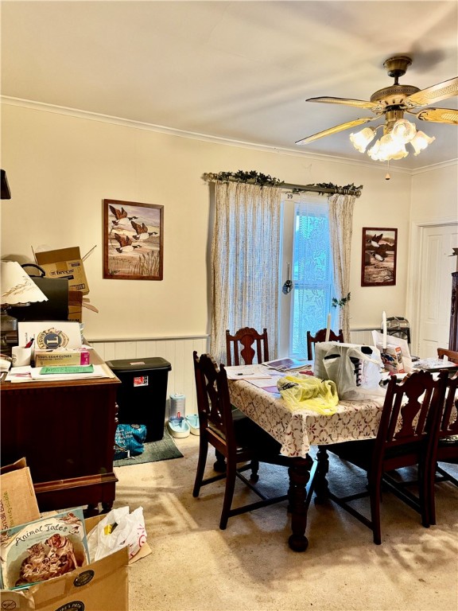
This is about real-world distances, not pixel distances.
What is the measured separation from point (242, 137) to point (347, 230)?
1.51 m

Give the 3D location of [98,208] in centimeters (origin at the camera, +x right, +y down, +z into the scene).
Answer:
(-113, -84, 363)

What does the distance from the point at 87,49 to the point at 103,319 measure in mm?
2055

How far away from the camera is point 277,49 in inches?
95.7

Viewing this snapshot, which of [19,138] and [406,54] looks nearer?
[406,54]

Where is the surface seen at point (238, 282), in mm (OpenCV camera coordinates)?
(97, -222, 4113)

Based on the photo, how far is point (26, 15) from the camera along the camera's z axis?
2.16 m

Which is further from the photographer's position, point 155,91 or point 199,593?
point 155,91

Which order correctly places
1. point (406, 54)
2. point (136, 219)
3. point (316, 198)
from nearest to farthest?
1. point (406, 54)
2. point (136, 219)
3. point (316, 198)

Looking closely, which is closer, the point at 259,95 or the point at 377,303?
the point at 259,95

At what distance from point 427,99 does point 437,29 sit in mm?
349

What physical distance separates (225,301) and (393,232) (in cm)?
236

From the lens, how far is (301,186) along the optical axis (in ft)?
14.4

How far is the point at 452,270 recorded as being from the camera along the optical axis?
4.73m

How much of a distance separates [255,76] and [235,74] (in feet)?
0.44

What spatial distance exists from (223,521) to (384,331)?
154 cm

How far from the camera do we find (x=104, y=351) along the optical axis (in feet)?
12.1

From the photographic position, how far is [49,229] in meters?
3.47

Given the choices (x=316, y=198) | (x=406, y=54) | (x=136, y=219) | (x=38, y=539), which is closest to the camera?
(x=38, y=539)

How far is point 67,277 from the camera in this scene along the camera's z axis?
3.38 meters

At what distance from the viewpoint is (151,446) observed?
3.47 m

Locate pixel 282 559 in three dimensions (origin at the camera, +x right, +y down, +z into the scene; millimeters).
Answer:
(267, 1262, 2090)

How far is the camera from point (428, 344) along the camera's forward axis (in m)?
4.99
